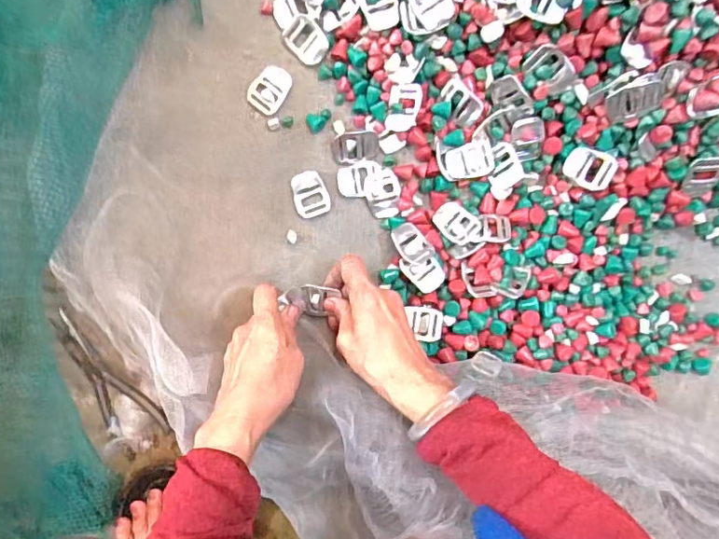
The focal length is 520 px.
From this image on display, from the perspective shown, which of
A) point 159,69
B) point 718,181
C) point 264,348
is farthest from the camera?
point 718,181

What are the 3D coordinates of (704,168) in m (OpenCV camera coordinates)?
(0.289, -0.083, 0.480)

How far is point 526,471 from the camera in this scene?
33.5 centimetres

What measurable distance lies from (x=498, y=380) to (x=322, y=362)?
0.160m

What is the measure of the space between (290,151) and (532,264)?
23.7cm

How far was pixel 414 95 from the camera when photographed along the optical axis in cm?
45.8

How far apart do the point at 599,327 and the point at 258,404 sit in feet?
1.017

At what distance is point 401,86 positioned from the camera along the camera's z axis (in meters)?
0.461

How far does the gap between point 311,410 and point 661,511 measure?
269mm

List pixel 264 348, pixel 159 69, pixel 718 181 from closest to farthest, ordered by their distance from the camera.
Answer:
pixel 264 348 → pixel 159 69 → pixel 718 181

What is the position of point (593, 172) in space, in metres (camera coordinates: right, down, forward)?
(0.197, -0.080, 0.474)

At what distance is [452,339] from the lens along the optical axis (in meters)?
0.469

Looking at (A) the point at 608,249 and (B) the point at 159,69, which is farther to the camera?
(A) the point at 608,249

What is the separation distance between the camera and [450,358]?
467 mm

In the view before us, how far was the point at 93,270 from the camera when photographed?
414mm

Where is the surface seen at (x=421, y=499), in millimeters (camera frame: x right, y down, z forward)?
(44, 169, 374)

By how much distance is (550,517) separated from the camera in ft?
1.047

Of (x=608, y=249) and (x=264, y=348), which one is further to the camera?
(x=608, y=249)

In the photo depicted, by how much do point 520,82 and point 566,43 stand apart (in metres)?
0.040

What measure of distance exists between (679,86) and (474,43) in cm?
16.3

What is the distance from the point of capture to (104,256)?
42.0cm

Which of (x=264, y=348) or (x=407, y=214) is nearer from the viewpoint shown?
(x=264, y=348)

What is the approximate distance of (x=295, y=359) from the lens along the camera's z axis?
39.0 centimetres
